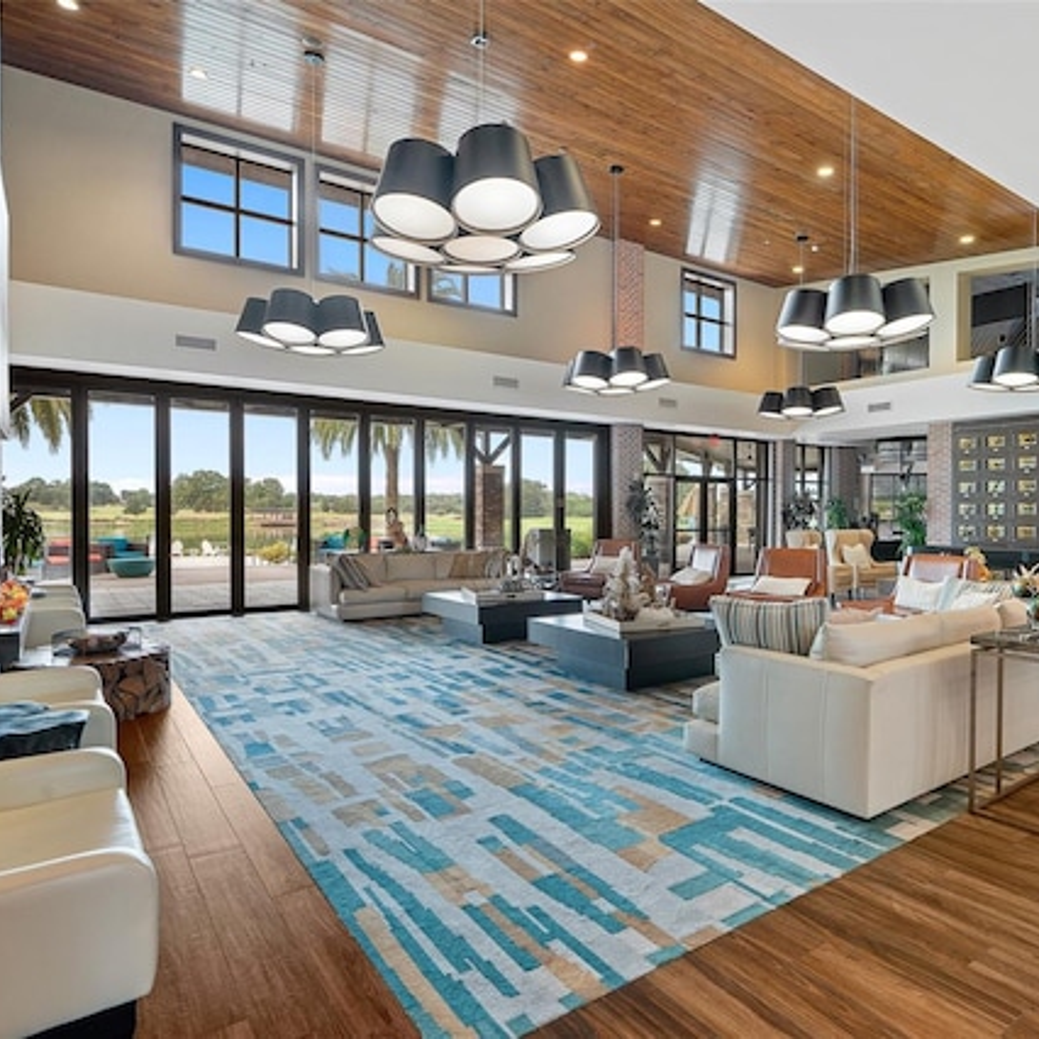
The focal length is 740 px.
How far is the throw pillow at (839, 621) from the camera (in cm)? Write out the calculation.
Endpoints: (811, 658), (869, 610)
Real size ≈ 34.5 cm
Size in the image = √((869 − 811)² + (658 − 610)²) = 75 px
Depth = focal length × real size / size in the image = 740 × 34.5 / 75 = 340.4 cm
